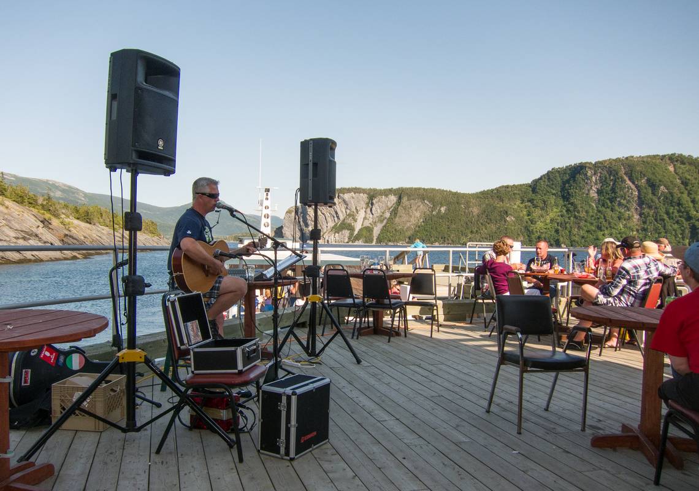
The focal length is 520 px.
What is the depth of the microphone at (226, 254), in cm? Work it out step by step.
Edges: (213, 252), (238, 258)
Real size across the line of sight ≈ 18.3 cm
Apparent size = sqrt((238 - 213)^2 + (258 - 252)^2) = 26 px
Depth = focal length * real size / apparent size = 520 * 18.3 / 26 = 366.0 cm
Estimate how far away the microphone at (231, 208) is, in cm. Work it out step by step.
Edges: (216, 207), (244, 213)
Real size across the line of sight ≈ 19.8 cm
Apparent size = sqrt((244 - 216)^2 + (213 - 207)^2) = 29 px
Depth = focal length * real size / apparent size = 520 * 19.8 / 29 = 355.0 cm
